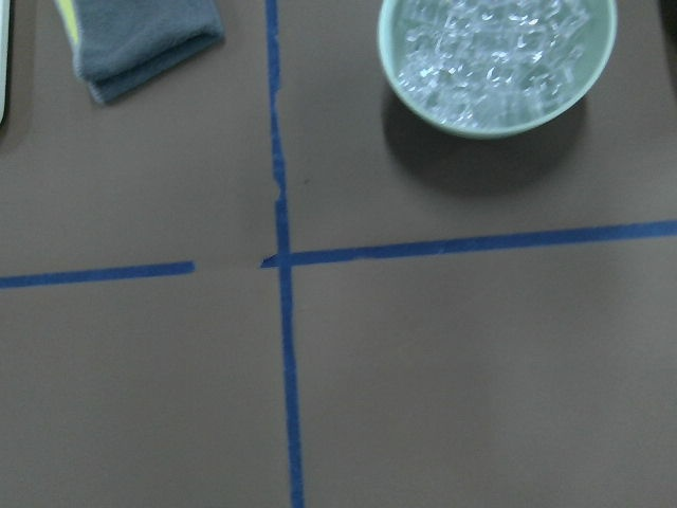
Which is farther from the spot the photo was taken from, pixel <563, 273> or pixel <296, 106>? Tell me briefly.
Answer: The more distant is pixel <296, 106>.
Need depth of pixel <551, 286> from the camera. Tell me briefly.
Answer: 0.321 m.
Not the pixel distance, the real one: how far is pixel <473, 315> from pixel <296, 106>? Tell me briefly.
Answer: Around 0.200 m, point to point.
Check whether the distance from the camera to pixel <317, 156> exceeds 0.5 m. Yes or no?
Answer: no
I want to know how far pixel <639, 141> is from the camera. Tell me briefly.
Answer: 0.317 m.
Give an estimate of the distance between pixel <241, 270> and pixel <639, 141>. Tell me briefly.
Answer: Close to 0.286 m.
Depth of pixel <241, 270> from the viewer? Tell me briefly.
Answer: Approximately 0.366 m.
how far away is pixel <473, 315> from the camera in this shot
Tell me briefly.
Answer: Roughly 0.329 m.
